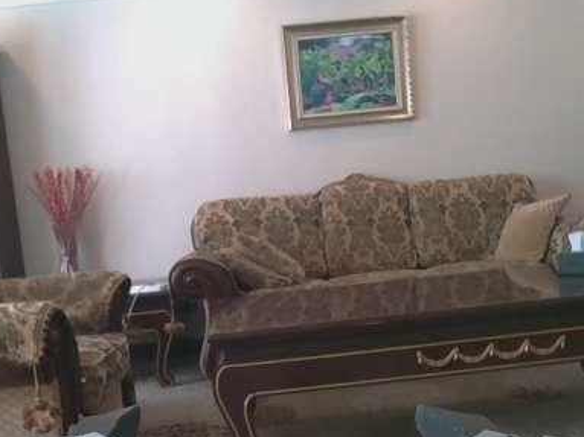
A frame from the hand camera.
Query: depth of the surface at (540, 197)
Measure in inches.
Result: 157.1 inches
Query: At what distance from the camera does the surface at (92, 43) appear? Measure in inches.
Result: 148.2 inches
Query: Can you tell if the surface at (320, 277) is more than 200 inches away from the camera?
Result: nope
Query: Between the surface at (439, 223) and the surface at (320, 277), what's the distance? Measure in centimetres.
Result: 76.9 centimetres
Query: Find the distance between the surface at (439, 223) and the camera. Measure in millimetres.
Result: 3614 millimetres
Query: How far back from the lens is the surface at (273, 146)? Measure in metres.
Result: 3.866 metres
